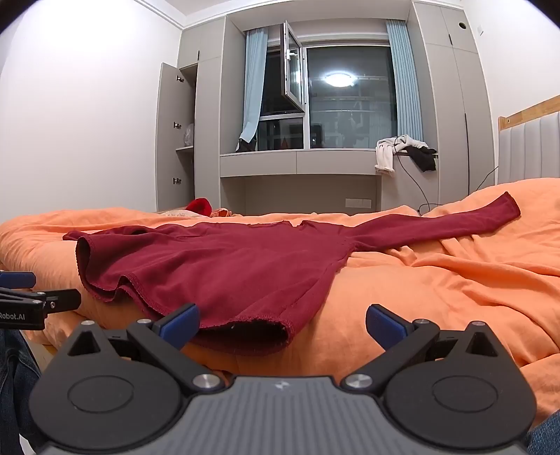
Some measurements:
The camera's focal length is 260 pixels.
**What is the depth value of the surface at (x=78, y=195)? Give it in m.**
1.44 m.

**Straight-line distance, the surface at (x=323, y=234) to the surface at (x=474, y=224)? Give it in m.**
0.37 m.

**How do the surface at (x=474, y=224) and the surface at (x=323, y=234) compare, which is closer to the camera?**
The surface at (x=474, y=224).

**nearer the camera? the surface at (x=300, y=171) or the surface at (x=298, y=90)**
The surface at (x=300, y=171).

